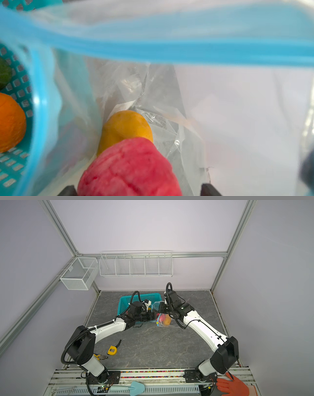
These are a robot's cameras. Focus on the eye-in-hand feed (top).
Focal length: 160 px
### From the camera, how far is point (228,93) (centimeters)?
60.6 centimeters

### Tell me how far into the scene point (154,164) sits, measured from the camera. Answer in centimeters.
9.0 centimeters

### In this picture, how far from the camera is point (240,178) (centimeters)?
63.0 centimeters

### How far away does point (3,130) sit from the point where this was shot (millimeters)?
117 millimeters

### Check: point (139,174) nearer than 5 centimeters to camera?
No

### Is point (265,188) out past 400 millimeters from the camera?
Yes

